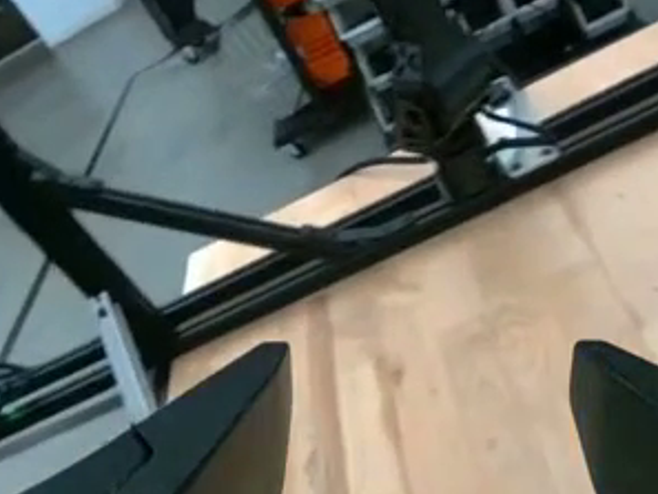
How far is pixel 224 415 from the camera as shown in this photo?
0.078 m

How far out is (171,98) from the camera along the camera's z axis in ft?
13.418

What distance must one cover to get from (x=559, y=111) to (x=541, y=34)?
1.679 meters

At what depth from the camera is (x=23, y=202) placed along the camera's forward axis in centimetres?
63.4

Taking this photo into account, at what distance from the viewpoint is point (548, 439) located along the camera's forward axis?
1.533 ft

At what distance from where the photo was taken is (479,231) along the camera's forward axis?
666mm

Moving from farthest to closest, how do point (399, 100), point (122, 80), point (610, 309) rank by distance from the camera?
point (122, 80) → point (399, 100) → point (610, 309)

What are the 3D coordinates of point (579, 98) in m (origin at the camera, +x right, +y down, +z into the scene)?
(0.259, -0.153, 0.729)

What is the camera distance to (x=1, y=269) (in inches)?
129.59

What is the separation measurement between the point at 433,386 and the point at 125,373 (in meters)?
0.302

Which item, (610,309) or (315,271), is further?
(315,271)

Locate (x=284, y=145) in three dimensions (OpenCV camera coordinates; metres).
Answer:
(-0.173, -0.406, 2.875)

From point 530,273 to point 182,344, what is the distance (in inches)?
14.31

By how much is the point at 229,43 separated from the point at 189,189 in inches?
25.50

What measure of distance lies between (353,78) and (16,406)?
2059 mm

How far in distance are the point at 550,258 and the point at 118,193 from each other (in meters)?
0.384

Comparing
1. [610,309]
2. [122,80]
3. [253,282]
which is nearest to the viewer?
[610,309]

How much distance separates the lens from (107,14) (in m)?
5.429

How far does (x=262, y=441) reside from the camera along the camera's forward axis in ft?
0.284

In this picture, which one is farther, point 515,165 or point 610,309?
point 515,165

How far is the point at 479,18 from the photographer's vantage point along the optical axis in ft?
7.301

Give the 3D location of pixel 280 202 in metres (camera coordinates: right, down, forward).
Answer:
(-0.171, -0.159, 2.589)
